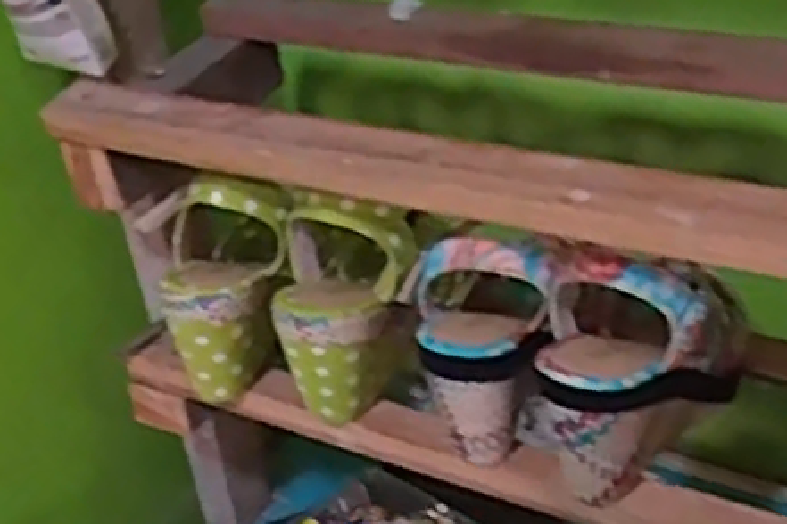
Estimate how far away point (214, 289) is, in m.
0.669
